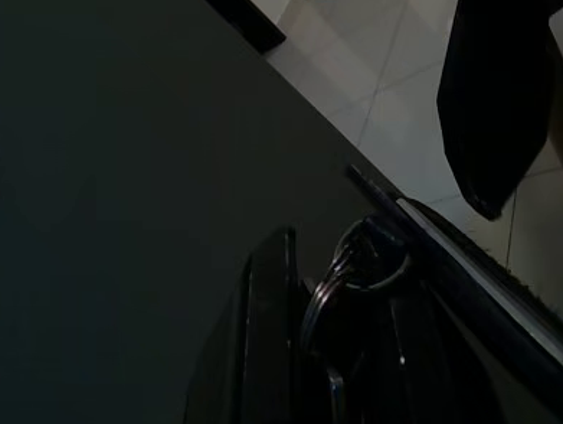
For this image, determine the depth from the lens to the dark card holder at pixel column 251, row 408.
about 6.9 centimeters

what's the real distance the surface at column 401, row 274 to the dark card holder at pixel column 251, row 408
about 2.9 centimeters

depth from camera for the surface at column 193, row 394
about 7.9 centimeters

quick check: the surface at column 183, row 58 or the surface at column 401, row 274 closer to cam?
the surface at column 401, row 274

